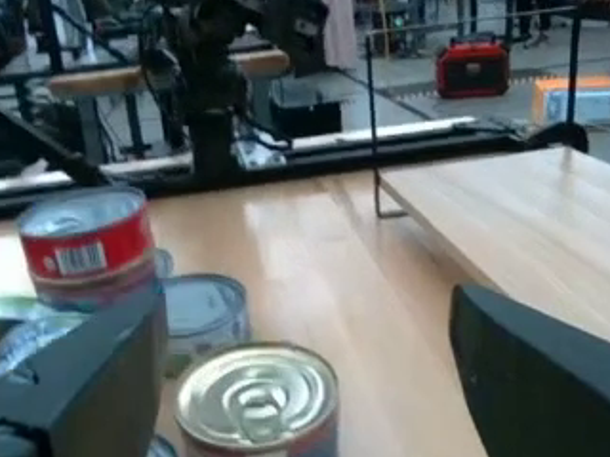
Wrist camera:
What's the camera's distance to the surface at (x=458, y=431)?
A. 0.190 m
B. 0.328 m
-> B
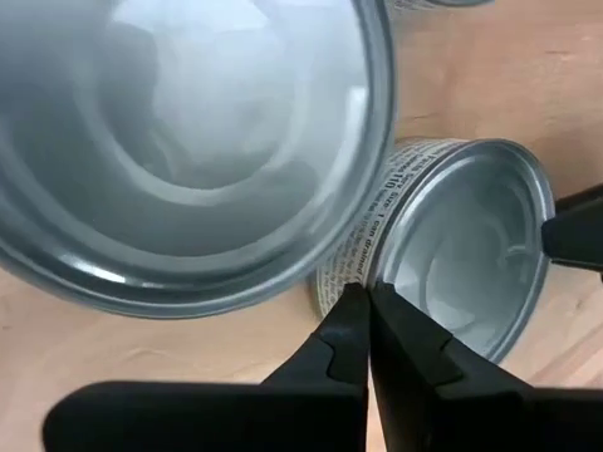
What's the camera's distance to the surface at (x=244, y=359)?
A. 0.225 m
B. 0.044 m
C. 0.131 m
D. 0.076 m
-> C
